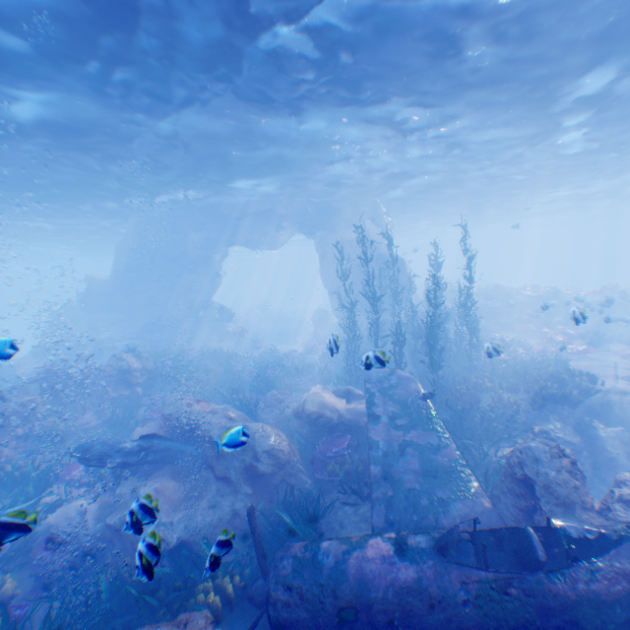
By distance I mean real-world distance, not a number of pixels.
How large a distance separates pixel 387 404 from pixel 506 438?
4404 millimetres

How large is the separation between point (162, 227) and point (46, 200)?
771cm

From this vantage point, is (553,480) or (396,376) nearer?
(553,480)

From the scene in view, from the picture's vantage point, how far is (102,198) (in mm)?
21031

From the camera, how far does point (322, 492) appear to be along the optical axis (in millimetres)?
9055

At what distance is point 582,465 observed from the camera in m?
10.3

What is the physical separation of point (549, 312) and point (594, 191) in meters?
15.4

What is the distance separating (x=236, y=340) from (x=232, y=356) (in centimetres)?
1014

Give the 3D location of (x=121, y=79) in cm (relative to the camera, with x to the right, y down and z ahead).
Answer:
(-605, -738, 986)

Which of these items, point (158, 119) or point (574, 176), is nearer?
point (158, 119)

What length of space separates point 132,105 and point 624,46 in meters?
16.8

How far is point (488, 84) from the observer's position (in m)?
11.8

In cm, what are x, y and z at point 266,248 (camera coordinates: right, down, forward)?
(-479, -653, 3094)

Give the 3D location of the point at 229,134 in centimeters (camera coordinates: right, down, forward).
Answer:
(-376, -798, 1391)

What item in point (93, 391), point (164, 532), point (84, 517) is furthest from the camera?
point (93, 391)

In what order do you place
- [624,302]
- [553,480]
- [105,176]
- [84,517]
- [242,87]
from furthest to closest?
[624,302]
[105,176]
[242,87]
[84,517]
[553,480]

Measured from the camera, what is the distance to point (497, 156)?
1945 cm

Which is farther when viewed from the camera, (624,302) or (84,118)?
(624,302)

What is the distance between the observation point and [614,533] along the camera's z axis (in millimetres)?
4559

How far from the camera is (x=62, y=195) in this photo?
65.0ft

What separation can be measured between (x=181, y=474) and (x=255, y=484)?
2771 millimetres

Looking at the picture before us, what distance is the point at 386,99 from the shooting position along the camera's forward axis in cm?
1227

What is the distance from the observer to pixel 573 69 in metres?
11.4
